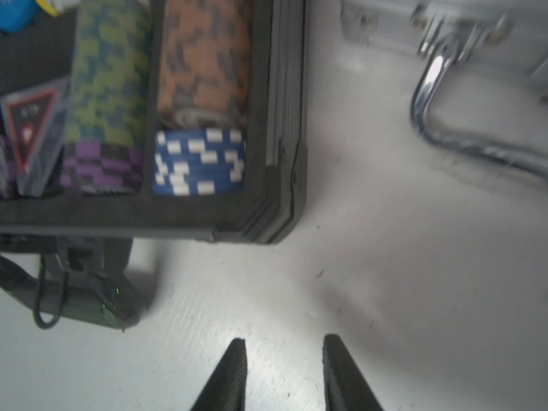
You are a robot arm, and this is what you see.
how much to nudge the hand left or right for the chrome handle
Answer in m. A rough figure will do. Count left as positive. -0.11
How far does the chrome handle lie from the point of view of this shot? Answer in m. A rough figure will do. 0.10
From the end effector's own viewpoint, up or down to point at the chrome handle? up
